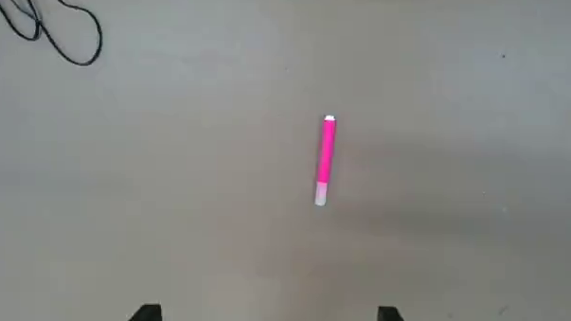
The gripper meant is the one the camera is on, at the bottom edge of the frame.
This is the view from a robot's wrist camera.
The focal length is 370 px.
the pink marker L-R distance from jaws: 2.1 in to the right
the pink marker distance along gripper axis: 15.3 in
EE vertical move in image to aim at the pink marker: Up
